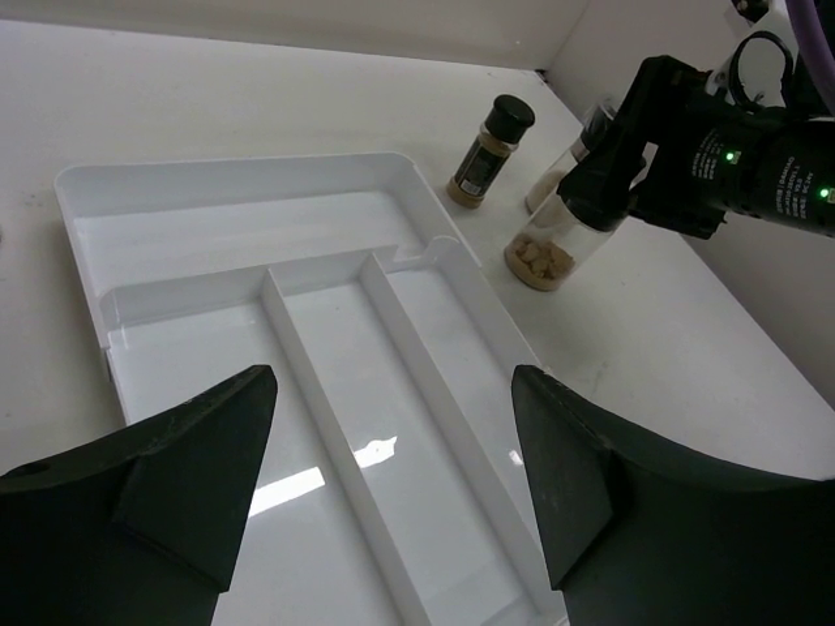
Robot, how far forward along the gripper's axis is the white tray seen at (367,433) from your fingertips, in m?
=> 0.071 m more.
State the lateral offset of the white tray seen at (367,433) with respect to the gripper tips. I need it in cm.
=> Around 2.2 cm to the left.
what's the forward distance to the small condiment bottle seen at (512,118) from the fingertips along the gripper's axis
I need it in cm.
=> Approximately 33.1 cm.
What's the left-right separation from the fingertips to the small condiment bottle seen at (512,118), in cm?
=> About 9.5 cm to the right, I think.
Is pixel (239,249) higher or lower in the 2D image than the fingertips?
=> In the 2D image, pixel (239,249) appears higher than the fingertips.
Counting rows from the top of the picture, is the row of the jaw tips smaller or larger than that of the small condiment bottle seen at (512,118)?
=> The row number is larger for the jaw tips.
